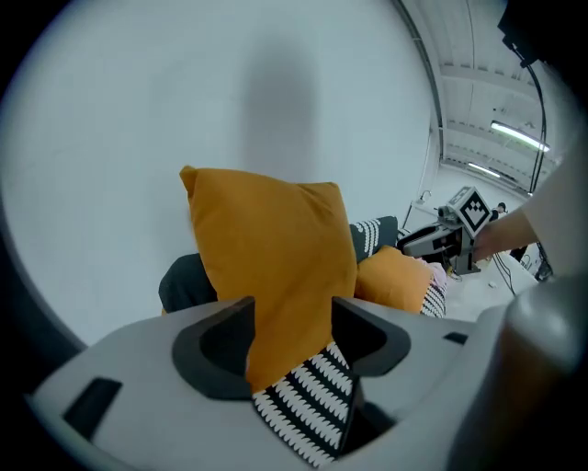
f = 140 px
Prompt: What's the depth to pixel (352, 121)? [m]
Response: Seen from the camera, pixel (352, 121) lies at a depth of 0.429 meters.

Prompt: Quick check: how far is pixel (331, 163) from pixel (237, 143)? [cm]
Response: Going straight from pixel (331, 163) to pixel (237, 143) covers 32.5 centimeters.

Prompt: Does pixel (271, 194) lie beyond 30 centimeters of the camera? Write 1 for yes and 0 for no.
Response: 0

